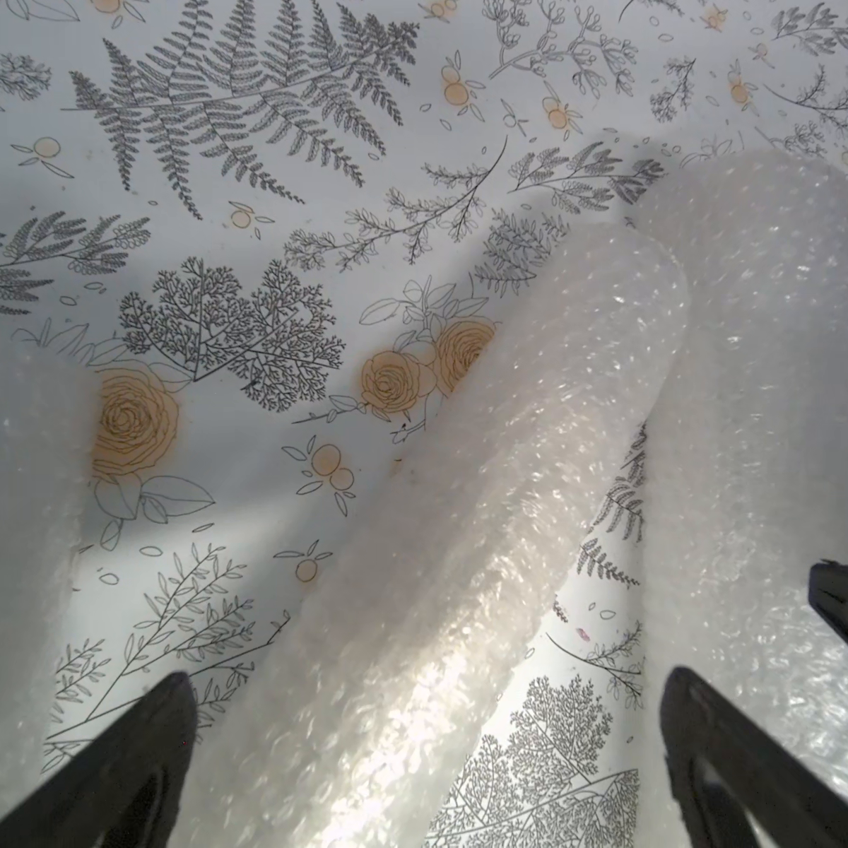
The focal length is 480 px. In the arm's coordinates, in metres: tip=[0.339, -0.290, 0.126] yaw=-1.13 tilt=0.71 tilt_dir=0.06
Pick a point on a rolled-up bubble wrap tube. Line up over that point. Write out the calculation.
Rolled-up bubble wrap tube: at (766, 431)
Going straight down, the gripper lands at: (368, 629)
Gap right in the picture: about 0.162 m
Gap up in the picture: about 0.064 m
Picture right, in the arm's axes = (cos(yaw), sin(yaw)) = (cos(-1.13), sin(-1.13)) = (0.427, -0.904)
Picture up, in the arm's axes = (-sin(yaw), cos(yaw)) = (0.904, 0.427)
Move = gap right * picture right + gap up * picture up = 0.162 * (0.427, -0.904) + 0.064 * (0.904, 0.427) = (0.127, -0.119) m
New position = tip + move = (0.339, -0.290) + (0.127, -0.119) = (0.466, -0.409) m
Length of the move = sqrt(0.127^2 + (-0.119)^2) = 0.174 m
Lined up before moving (within 0.02 m)? 0.174 >= 0.02, so no
